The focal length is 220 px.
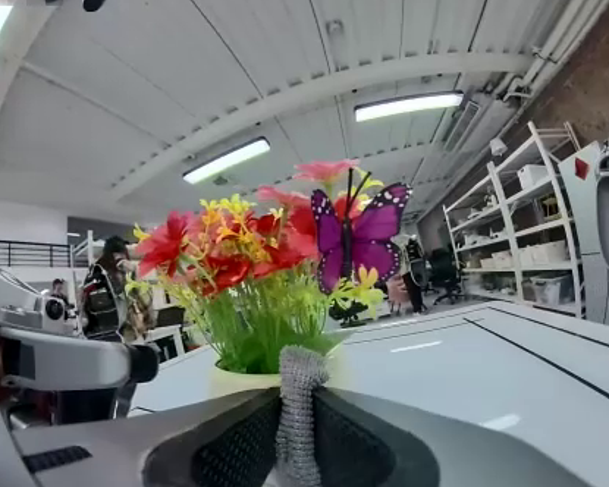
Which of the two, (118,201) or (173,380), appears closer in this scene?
(173,380)

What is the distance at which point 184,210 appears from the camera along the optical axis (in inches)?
176.53

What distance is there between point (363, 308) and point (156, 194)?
4037mm

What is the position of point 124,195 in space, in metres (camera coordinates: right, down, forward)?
(-2.776, -0.837, 2.875)

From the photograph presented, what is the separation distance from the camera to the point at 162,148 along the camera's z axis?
2.585m

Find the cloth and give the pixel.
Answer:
(297, 442)

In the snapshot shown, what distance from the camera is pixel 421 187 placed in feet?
18.270

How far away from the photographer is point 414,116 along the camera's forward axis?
300.0 cm

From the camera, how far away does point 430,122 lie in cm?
315.8

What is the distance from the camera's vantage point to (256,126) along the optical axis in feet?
8.998

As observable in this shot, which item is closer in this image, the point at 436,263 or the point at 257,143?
the point at 257,143

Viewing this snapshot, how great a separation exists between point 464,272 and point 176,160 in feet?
18.073

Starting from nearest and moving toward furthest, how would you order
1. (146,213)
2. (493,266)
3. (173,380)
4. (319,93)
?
(173,380), (319,93), (493,266), (146,213)

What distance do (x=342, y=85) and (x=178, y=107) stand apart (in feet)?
5.701

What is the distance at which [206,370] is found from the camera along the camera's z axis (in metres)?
0.366

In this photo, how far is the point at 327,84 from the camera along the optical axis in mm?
2140

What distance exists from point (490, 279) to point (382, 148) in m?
3.128

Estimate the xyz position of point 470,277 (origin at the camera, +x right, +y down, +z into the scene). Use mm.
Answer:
(3453, 609, 3970)
